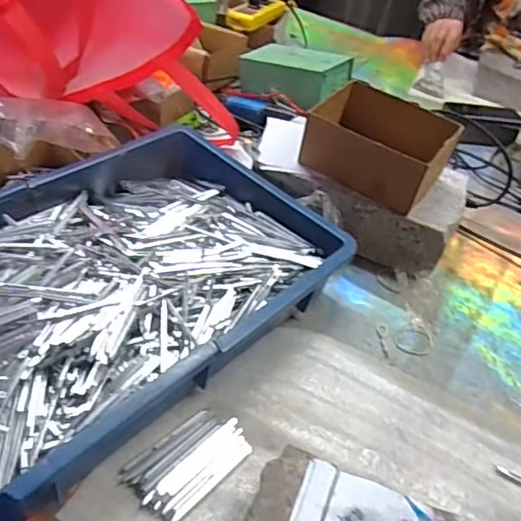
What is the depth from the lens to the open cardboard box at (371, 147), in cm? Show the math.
Opposite edges: (308, 111), (438, 177)
Physical size across the line of sight ≈ 17.5 cm
Size in the image = √((438 − 308)² + (177 − 111)²) = 146 px
Focal length ≈ 530 px
Depth = focal length × physical size ÷ size in the image = 530 × 17.5 ÷ 146 = 63.5 cm
